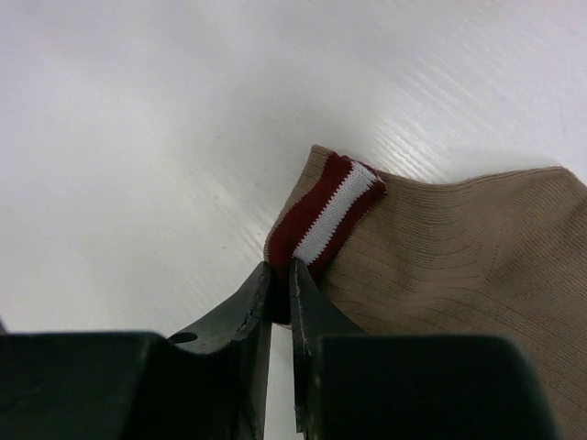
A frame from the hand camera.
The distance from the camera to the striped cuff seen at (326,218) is 144 mm.
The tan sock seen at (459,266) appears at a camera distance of 137 mm.
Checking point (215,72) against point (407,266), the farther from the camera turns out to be point (215,72).
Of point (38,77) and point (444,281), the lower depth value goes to point (444,281).
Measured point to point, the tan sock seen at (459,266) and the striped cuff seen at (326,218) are 54 mm apart.
